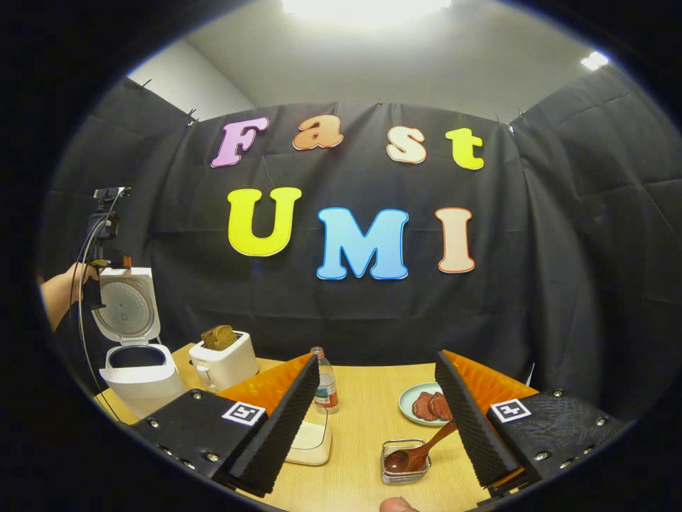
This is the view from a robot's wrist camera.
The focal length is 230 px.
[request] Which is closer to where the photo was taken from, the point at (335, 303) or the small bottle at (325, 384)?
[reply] the small bottle at (325, 384)
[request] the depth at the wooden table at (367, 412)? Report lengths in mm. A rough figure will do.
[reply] ~443 millimetres
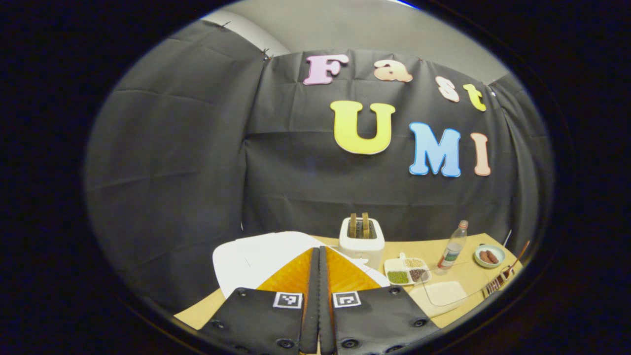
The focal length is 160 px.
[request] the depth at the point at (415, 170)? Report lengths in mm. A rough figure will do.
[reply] ~701 millimetres
